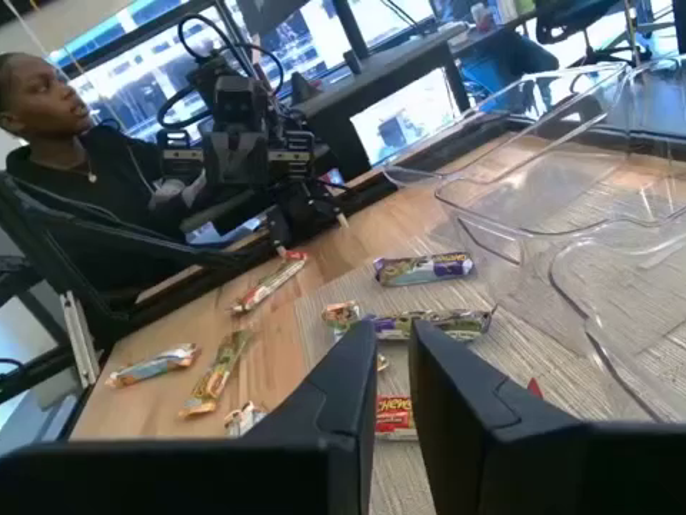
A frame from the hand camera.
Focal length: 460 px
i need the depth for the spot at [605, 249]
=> 0.387 meters.
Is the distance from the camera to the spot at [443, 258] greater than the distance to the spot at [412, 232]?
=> No.
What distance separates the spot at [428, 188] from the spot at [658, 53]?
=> 3.312 meters.
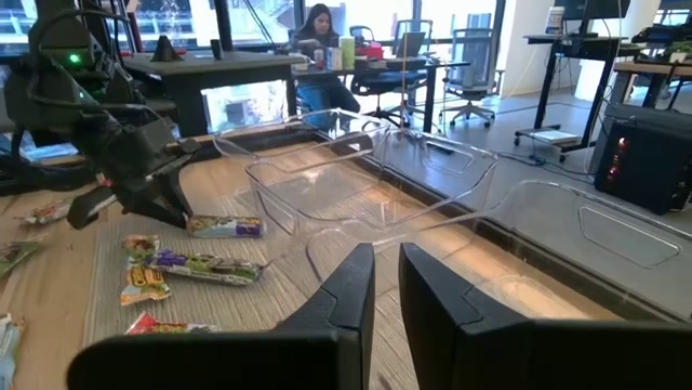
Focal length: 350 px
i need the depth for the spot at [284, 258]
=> 0.403 meters.
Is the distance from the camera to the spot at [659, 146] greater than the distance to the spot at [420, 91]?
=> No.
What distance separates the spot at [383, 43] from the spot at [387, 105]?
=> 0.995 meters.
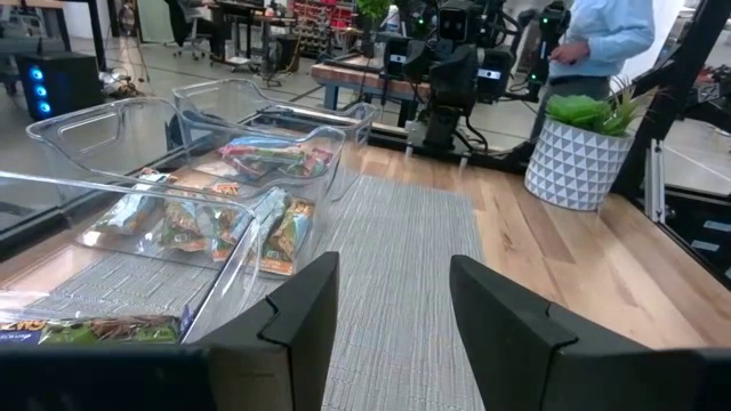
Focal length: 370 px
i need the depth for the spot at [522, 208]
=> 0.576 meters.
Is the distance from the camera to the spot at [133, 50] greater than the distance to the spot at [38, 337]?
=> Yes.
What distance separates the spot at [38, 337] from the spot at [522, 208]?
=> 0.570 meters.
